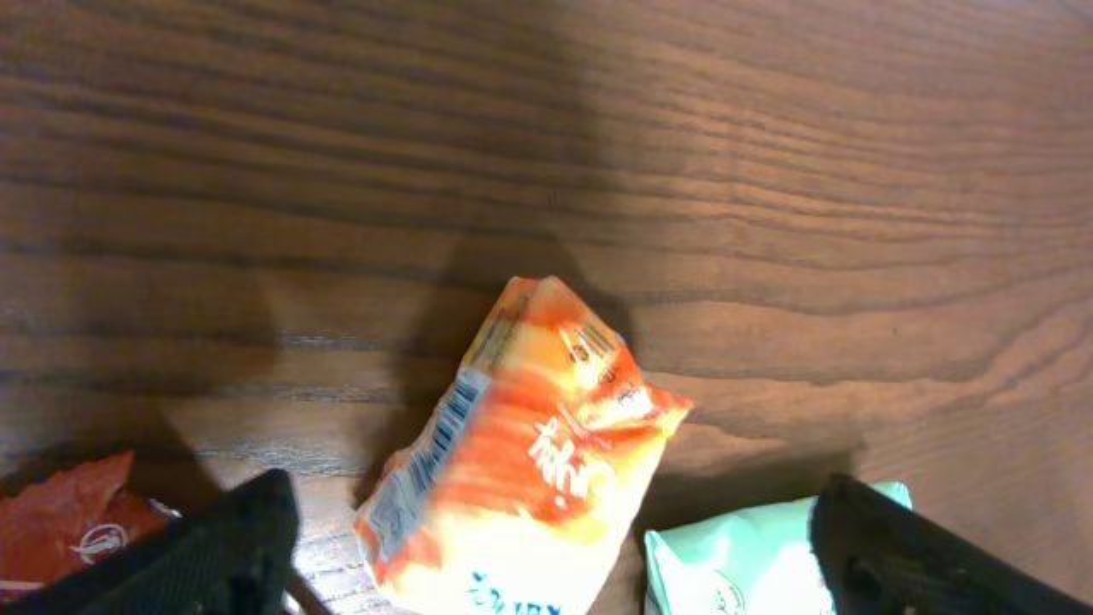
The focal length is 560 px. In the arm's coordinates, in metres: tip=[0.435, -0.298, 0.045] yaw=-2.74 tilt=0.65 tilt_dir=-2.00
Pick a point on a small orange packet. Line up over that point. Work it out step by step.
Small orange packet: pixel (496, 515)
Going straight down, the gripper lands at: (500, 473)
Error right in the picture ≈ 0.000 m
Error up in the picture ≈ -0.009 m
Picture right, in the arm's axes = (cos(yaw), sin(yaw)) = (cos(-2.74), sin(-2.74)) = (-0.920, -0.391)
Picture up, in the arm's axes = (-sin(yaw), cos(yaw)) = (0.391, -0.920)
Move = error right · picture right + error up · picture up = 0.000 · (-0.920, -0.391) + (-0.009) · (0.391, -0.920) = (-0.004, 0.008) m
Goal = tip + move = (0.435, -0.298) + (-0.004, 0.008) = (0.431, -0.290) m
Distance to move = √((-0.004)² + 0.008²) = 0.009 m
Lined up before moving (within 0.02 m)? 0.009 < 0.02, so yes
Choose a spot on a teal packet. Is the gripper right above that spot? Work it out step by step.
Teal packet: pixel (730, 564)
Going straight down, the gripper lands at: (500, 473)
Error right in the picture ≈ 0.076 m
Error up in the picture ≈ -0.040 m
Picture right, in the arm's axes = (cos(yaw), sin(yaw)) = (cos(-2.74), sin(-2.74)) = (-0.920, -0.391)
Picture up, in the arm's axes = (-sin(yaw), cos(yaw)) = (0.391, -0.920)
Move = error right · picture right + error up · picture up = 0.076 · (-0.920, -0.391) + (-0.040) · (0.391, -0.920) = (-0.086, 0.007) m
Goal = tip + move = (0.435, -0.298) + (-0.086, 0.007) = (0.349, -0.291) m
Distance to move = √((-0.086)² + 0.007²) = 0.086 m
Lined up (within 0.02 m)? 0.086 ≥ 0.02, so no
